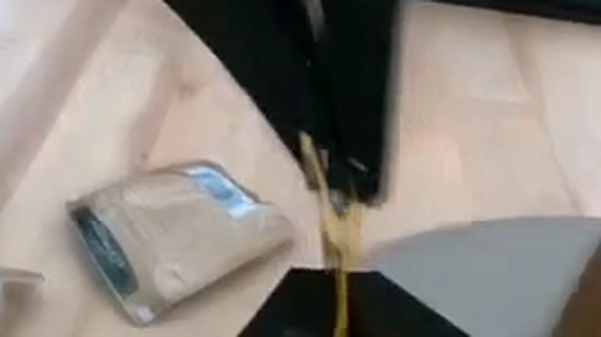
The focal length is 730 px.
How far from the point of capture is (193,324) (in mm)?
243

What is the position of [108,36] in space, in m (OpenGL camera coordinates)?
(-0.105, 0.072, -0.387)

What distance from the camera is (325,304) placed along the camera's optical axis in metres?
0.088

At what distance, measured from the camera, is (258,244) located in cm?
26.7

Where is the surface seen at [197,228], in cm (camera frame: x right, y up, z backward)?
(-3.8, -2.2, -26.1)

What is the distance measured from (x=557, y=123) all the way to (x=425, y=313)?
319 millimetres

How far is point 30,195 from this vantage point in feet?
0.918

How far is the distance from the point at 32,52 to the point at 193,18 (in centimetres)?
27.1

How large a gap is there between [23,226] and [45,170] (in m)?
0.034

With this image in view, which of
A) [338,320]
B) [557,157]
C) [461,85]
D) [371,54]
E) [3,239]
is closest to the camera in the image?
[338,320]

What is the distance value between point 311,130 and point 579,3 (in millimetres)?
405

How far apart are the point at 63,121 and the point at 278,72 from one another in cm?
22.0

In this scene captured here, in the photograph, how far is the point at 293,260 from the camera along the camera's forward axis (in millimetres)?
274

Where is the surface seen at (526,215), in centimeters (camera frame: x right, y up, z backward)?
(9.6, -2.0, -31.6)

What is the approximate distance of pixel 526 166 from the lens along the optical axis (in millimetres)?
345

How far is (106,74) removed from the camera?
356 mm

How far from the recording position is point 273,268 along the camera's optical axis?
10.56 inches

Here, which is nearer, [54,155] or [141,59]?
[54,155]

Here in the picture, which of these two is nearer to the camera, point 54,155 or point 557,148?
point 54,155

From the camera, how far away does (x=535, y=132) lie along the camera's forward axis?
371 mm

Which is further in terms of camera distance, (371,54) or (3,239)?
(3,239)

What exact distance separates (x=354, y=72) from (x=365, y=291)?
0.151 feet

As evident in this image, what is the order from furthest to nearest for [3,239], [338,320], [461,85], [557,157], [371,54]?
[461,85] > [557,157] > [3,239] > [371,54] > [338,320]
